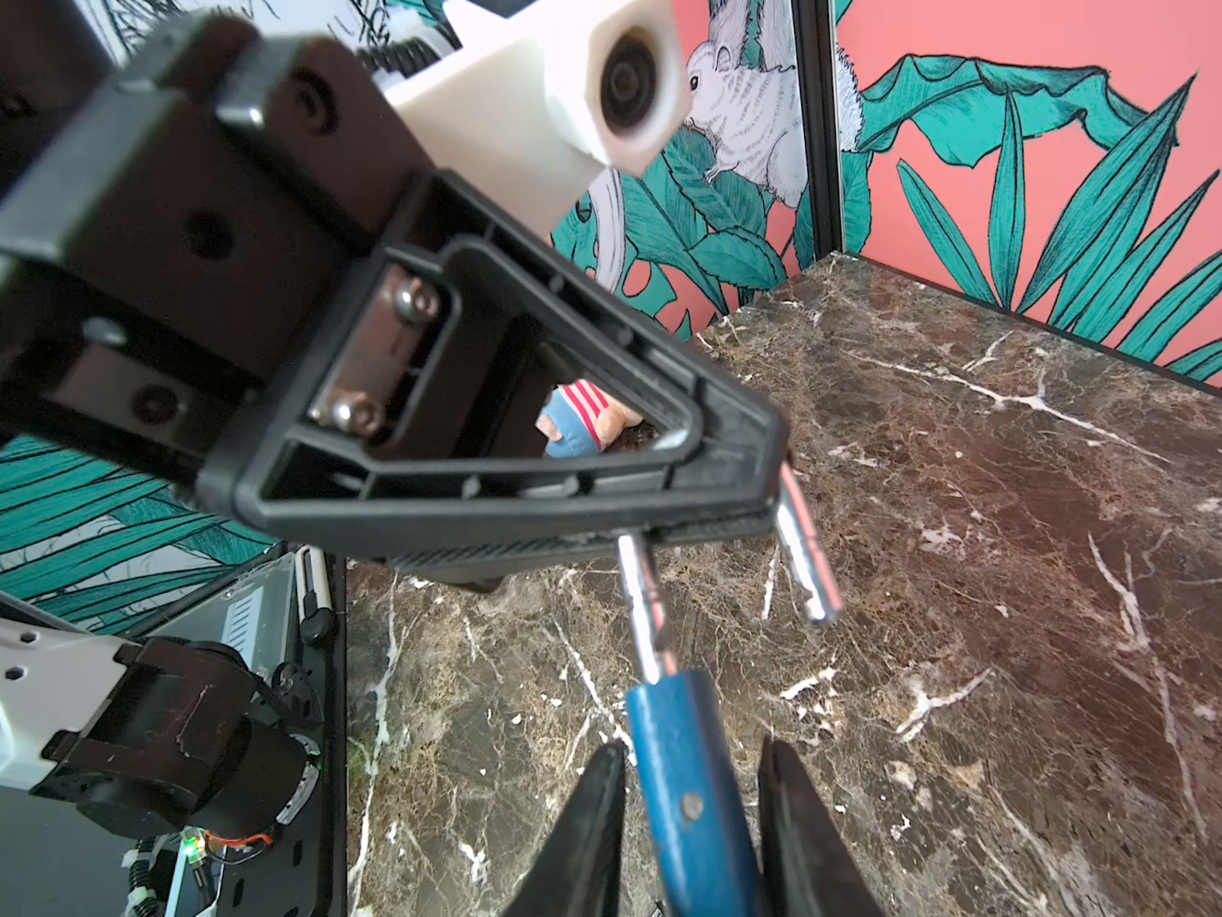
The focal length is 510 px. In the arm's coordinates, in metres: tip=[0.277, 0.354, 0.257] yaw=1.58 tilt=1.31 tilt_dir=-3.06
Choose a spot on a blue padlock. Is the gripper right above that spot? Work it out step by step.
Blue padlock: pixel (694, 793)
Spot straight below the gripper: (681, 769)
Gap right in the image: about 0.007 m
Gap up in the image: about -0.010 m
Image right, in the arm's axes = (cos(yaw), sin(yaw)) = (cos(1.58), sin(1.58)) = (-0.009, 1.000)
Image up, in the arm's axes = (-sin(yaw), cos(yaw)) = (-1.000, -0.009)
Move = gap right * image right + gap up * image up = 0.007 * (-0.009, 1.000) + (-0.010) * (-1.000, -0.009) = (0.010, 0.007) m
Target = tip + move = (0.277, 0.354) + (0.010, 0.007) = (0.287, 0.361) m
Distance to move = sqrt(0.010^2 + 0.007^2) = 0.012 m
Lined up (within 0.02 m)? 0.012 < 0.02, so yes
